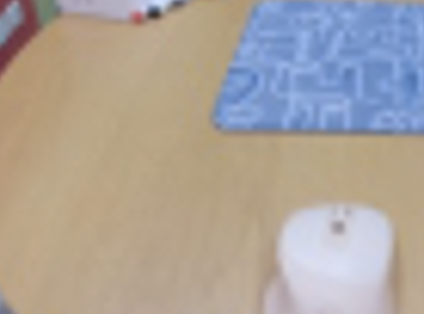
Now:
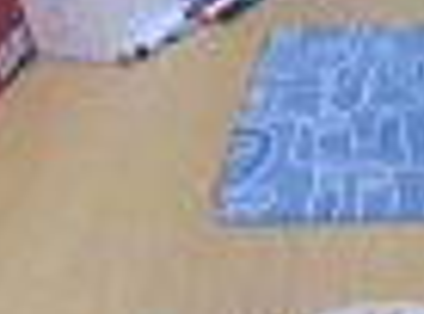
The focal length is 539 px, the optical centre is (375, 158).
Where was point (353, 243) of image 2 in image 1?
[316, 145]
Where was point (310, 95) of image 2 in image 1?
[289, 48]
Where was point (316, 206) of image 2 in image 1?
[290, 120]
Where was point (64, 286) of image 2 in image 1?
[94, 172]
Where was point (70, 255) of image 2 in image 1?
[99, 151]
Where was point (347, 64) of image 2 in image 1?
[320, 27]
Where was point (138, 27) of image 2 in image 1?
out of view
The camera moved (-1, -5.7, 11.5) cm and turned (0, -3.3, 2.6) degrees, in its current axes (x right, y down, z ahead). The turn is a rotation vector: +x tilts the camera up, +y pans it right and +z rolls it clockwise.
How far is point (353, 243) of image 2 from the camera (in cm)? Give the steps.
Same point in image 1: (316, 145)
Lens distortion: small
Without the rotation = (316, 145) rotated by (0, 3.3, -2.6) degrees = (347, 147)
Parallax in y = 147 - 243 = -96 px
Pixels from centre = 147 - 158 = -11 px
Depth = (focal length * move down - pixels from centre * move ahead) / parallax = (539 * (-5.7) - (-11) * 11.5) / (-96) = (-3072.3 - (-126.5)) / (-96) = -2945.8 / (-96) = 30.7 cm
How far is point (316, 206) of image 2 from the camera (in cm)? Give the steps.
Same point in image 1: (290, 120)
Lens distortion: small
Without the rotation = (290, 120) rotated by (0, 3.3, -2.6) degrees = (320, 123)
Parallax in y = 123 - 206 = -83 px
Pixels from centre = 123 - 158 = -35 px
Depth = (focal length * move down - pixels from centre * move ahead) / parallax = (539 * (-5.7) - (-35) * 11.5) / (-83) = (-3072.3 - (-402.5)) / (-83) = -2669.8 / (-83) = 32.2 cm
